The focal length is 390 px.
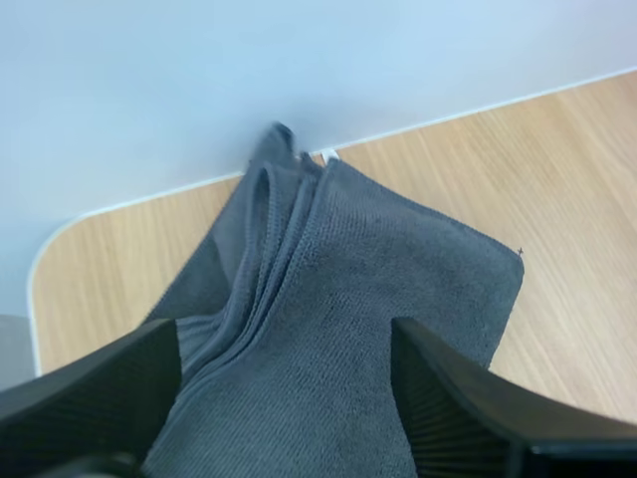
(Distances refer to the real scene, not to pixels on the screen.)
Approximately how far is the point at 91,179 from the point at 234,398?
0.153 meters

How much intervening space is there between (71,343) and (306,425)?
0.154 metres

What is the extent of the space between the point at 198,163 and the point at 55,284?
122 mm

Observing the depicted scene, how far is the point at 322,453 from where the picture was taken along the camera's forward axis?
218mm

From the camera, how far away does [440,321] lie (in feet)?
0.796

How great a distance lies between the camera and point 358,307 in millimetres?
243

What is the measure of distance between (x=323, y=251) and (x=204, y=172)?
9.9 cm

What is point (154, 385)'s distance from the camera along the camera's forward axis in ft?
0.348

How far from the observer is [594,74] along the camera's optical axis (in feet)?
1.056

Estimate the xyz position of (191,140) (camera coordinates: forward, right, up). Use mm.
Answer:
(222, -77, 55)

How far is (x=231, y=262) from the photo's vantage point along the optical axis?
0.819 ft

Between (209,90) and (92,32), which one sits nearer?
(92,32)

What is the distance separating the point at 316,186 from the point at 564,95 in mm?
235

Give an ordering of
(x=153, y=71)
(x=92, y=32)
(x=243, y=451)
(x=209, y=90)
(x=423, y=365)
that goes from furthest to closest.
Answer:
(x=243, y=451) > (x=209, y=90) > (x=153, y=71) > (x=92, y=32) > (x=423, y=365)

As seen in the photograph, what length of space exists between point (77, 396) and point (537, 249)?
287 millimetres

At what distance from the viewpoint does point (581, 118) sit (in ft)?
1.034

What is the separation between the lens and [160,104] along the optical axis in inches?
7.27

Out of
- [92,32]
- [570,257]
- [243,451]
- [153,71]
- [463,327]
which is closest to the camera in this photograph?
[92,32]

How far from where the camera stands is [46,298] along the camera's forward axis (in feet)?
0.805

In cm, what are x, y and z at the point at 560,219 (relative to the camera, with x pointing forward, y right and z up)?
(28.6, 17.5, 1.3)

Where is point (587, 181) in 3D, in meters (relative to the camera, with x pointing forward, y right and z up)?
(0.297, 0.203, 0.043)

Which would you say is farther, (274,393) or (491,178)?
(491,178)

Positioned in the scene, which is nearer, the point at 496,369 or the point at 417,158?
the point at 496,369
